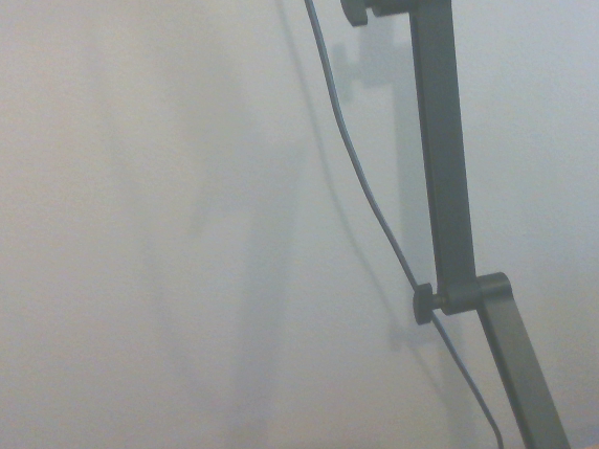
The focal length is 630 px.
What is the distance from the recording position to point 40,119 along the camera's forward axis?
510 mm

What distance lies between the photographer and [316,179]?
56.4cm

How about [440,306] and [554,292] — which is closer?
[440,306]

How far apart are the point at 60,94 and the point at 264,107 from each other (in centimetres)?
16.2

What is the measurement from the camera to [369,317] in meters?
0.625

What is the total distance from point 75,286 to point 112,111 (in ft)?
0.531

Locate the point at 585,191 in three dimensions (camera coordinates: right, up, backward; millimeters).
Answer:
(275, 32, -611)

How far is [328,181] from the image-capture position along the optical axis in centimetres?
56.6

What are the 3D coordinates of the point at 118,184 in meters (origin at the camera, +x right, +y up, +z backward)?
(-0.153, 0.034, -0.539)

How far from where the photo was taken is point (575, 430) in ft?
2.377

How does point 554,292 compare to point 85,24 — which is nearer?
point 85,24

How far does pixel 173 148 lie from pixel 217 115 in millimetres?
46

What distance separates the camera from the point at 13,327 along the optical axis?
57.1 centimetres

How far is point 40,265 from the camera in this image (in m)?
0.554

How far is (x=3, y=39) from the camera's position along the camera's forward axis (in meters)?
0.484

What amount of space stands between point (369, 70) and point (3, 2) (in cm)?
28.5

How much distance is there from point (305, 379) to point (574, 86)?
0.376m

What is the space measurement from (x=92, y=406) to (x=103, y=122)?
0.277m

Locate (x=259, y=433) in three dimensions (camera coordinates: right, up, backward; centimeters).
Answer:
(-4.1, -21.6, -65.5)

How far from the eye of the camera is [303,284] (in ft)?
1.968
